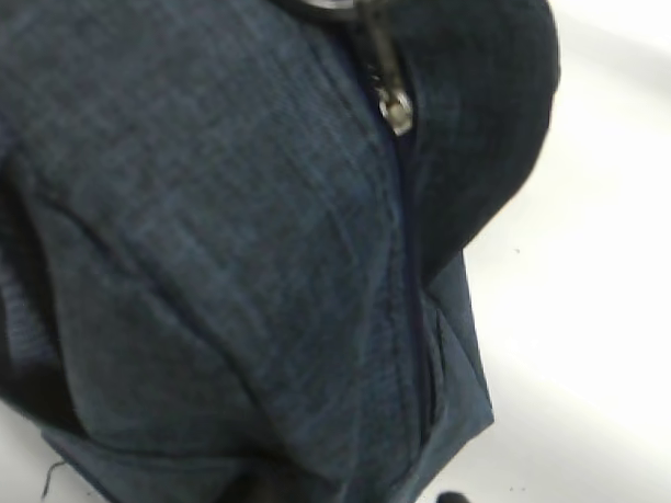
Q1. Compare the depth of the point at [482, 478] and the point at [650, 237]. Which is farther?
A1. point at [650, 237]

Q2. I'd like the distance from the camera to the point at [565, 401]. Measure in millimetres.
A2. 276

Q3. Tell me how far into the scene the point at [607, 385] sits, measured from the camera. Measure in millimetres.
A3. 283

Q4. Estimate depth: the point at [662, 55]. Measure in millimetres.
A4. 391

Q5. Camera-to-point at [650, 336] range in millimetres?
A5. 298

